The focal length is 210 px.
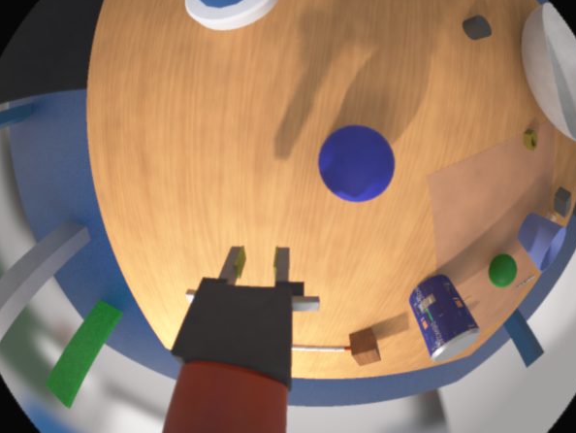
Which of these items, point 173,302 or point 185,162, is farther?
point 173,302

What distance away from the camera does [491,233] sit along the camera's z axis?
202 millimetres

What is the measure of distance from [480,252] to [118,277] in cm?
222.6

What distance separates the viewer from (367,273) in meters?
0.24

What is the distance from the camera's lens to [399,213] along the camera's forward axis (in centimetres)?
20.3

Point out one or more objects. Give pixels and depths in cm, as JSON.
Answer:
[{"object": "ball", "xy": [356, 163], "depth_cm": 12.6}, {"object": "block", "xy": [365, 347], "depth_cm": 27.4}, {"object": "pencil", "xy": [321, 348], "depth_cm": 33.3}, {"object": "can", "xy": [442, 317], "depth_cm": 18.1}]

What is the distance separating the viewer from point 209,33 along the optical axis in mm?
133

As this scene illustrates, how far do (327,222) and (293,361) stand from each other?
35.4cm

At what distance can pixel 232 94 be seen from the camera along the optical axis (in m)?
0.16

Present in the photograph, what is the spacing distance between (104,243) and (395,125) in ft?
6.34

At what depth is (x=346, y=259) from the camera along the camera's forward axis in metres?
0.24

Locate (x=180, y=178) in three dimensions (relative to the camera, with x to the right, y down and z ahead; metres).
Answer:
(-0.117, -0.042, 0.204)

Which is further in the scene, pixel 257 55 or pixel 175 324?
pixel 175 324

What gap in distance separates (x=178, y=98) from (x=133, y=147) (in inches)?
3.38

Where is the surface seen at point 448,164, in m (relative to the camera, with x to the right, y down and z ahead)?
(0.173, -0.056, 0.172)

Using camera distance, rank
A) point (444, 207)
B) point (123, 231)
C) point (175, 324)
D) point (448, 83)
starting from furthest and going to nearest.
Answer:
point (175, 324)
point (123, 231)
point (444, 207)
point (448, 83)

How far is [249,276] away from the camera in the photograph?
0.26 m

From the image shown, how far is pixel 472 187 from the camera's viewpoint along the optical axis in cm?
17.8
